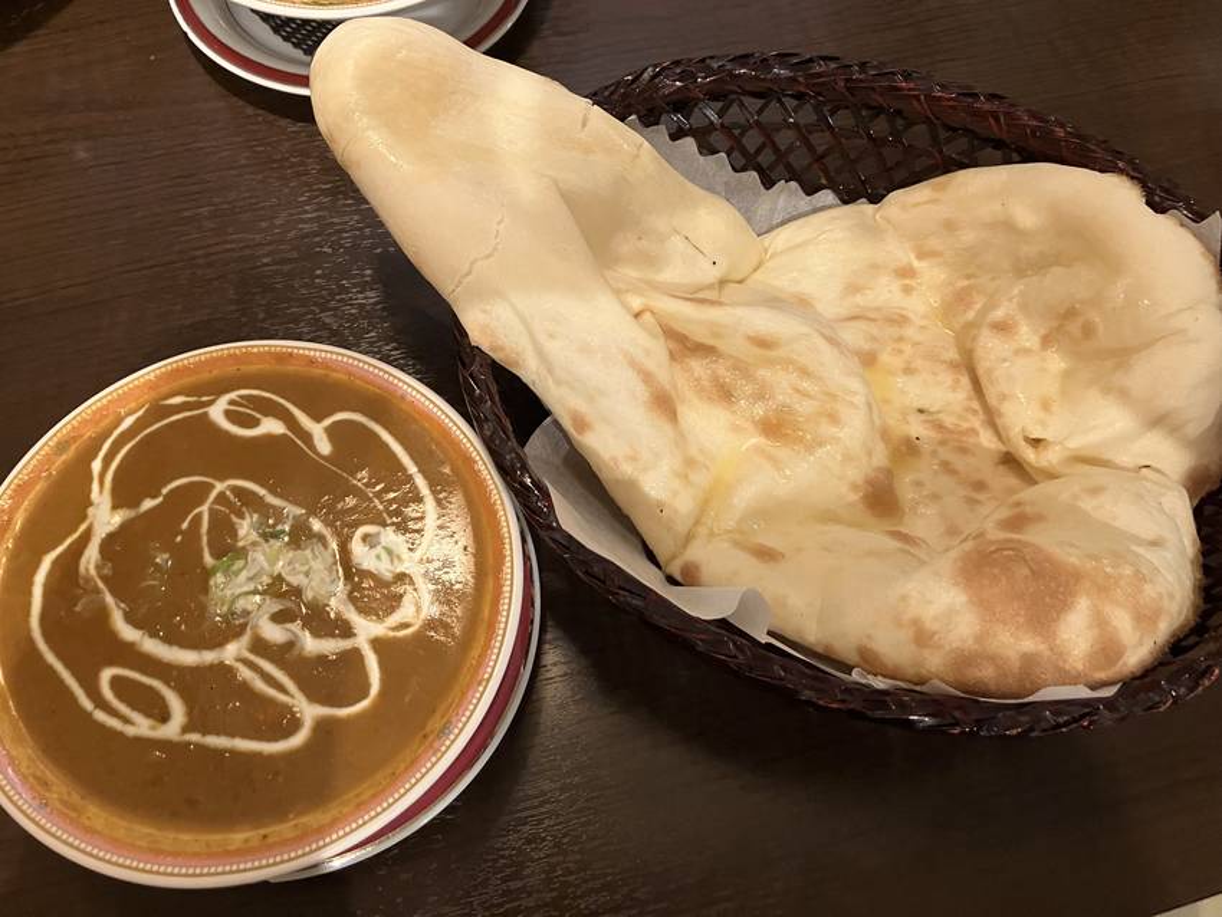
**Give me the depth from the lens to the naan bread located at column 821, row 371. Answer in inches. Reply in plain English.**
The naan bread located at column 821, row 371 appears at a camera distance of 13.4 inches.

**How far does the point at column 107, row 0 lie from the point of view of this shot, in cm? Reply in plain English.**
The point at column 107, row 0 lies at roughly 48.6 centimetres from the camera.

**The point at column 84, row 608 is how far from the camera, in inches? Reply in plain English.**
The point at column 84, row 608 sits 12.7 inches from the camera.

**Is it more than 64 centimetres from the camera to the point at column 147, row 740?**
no

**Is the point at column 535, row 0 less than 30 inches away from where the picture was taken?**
yes

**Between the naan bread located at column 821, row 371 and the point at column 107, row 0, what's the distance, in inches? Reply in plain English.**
The 3D distance between the naan bread located at column 821, row 371 and the point at column 107, row 0 comes to 13.5 inches.

